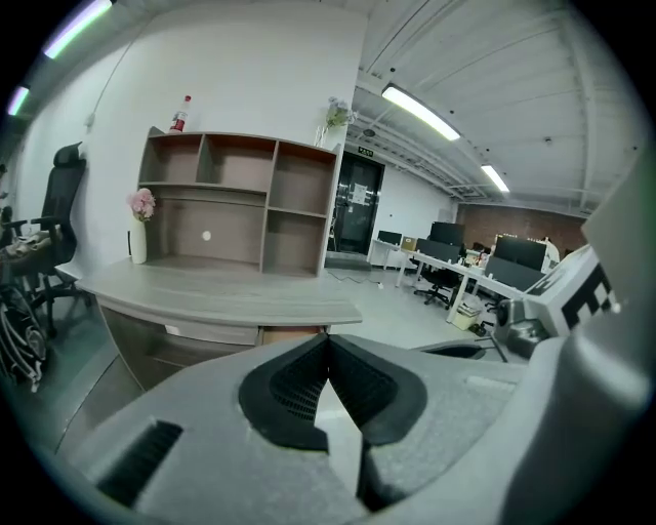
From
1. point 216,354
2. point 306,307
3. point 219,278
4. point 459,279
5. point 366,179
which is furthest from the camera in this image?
point 366,179

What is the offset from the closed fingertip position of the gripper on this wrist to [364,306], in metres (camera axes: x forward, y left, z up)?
(1.766, -0.463, -0.486)

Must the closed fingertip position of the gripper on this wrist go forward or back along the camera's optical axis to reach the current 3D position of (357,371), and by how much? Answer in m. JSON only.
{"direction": "back", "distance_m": 0.036}

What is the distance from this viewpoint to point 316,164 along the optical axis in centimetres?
66.3

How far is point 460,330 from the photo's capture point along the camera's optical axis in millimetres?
1513

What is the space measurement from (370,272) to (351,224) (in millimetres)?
1151

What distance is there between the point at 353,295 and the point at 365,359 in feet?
6.899

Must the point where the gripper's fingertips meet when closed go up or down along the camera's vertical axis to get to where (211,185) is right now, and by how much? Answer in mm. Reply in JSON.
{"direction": "up", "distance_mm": 349}

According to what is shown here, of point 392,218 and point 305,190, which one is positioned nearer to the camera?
point 305,190

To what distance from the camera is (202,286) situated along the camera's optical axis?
41.7cm

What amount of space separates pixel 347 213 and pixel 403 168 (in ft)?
5.688

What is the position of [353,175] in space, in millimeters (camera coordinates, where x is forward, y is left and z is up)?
(3079, -570, 1888)

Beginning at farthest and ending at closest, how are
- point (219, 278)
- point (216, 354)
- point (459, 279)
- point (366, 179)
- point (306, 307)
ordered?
point (366, 179) > point (459, 279) > point (216, 354) > point (219, 278) > point (306, 307)

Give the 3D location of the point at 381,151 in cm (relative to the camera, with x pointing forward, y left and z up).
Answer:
(267.3, -112.3, 228.4)

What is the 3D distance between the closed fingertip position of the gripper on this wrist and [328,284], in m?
0.528

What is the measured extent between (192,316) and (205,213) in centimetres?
52.7

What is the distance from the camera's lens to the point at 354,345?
0.093m

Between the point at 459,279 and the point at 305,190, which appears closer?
the point at 305,190

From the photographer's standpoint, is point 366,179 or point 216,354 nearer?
point 216,354

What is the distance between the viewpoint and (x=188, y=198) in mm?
544

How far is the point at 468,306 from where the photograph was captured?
1540 millimetres

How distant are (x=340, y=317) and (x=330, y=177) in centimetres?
57.1

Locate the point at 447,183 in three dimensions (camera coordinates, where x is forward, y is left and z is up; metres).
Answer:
(3.162, -3.117, 2.072)

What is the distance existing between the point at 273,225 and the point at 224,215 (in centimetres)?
23.2

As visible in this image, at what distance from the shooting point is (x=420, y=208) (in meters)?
3.543

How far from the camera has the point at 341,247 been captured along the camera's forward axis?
350.3 cm

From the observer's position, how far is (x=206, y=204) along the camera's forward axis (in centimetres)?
58.9
